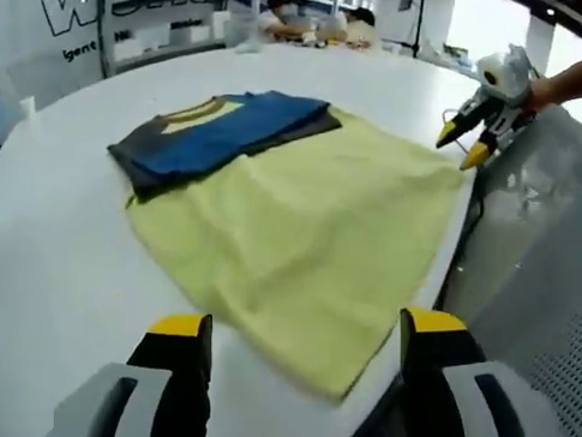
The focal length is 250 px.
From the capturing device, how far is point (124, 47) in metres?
1.351

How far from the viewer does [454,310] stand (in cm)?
16.3

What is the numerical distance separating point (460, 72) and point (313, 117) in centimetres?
339.2

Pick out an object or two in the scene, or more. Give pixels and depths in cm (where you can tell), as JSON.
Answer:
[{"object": "yellow-green template cloth", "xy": [300, 228], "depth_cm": 20.6}, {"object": "round white table", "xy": [48, 258]}, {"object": "white mesh chair", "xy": [570, 270]}]

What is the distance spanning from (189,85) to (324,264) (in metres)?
0.556

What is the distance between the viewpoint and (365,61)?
922 mm

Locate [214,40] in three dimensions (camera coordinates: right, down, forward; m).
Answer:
(-0.768, -1.677, 1.927)

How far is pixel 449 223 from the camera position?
0.737 ft

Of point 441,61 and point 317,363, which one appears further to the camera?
point 441,61

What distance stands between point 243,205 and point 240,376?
141mm

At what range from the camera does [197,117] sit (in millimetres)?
365

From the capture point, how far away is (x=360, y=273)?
18.1cm

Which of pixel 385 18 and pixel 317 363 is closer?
pixel 317 363

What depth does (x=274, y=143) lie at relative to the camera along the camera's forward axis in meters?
0.307

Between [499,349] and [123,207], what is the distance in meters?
0.353

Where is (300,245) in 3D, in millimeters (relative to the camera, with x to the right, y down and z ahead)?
(7, 21, 194)

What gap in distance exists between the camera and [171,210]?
21.5 centimetres

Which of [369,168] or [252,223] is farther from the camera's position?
[369,168]
